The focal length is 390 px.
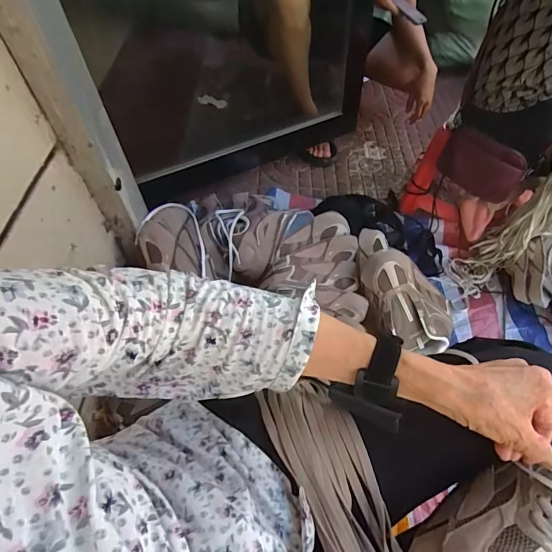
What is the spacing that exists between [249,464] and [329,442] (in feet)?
0.238

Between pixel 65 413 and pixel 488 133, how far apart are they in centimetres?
91.9

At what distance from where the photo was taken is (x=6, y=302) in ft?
0.774

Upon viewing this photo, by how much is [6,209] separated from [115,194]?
0.223 meters

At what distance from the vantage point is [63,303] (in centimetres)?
25.6

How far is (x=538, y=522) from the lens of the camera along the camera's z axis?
0.963 ft

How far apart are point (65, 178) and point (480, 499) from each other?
0.723 m

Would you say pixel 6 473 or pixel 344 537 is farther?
pixel 344 537

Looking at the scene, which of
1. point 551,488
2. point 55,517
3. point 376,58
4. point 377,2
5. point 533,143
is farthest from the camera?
point 376,58

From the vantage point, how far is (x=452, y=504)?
0.362 meters

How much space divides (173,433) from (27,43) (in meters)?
0.520

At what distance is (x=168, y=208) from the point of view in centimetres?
89.7

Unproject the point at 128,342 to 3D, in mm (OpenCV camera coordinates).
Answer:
(-97, 44, 287)

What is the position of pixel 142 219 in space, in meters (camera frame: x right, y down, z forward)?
(-0.266, -0.122, 0.857)

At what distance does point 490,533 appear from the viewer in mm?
301

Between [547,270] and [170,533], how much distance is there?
0.980 m

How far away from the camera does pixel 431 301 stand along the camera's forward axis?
2.711ft

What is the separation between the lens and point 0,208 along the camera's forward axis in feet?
1.789

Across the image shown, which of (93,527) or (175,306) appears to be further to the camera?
(175,306)

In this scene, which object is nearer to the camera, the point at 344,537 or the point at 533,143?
the point at 344,537

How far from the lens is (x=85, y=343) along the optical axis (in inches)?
10.19

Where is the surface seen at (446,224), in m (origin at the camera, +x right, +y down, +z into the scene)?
(0.508, -0.153, 1.072)

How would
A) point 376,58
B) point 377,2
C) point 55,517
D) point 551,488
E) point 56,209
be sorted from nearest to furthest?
point 55,517 → point 551,488 → point 56,209 → point 377,2 → point 376,58
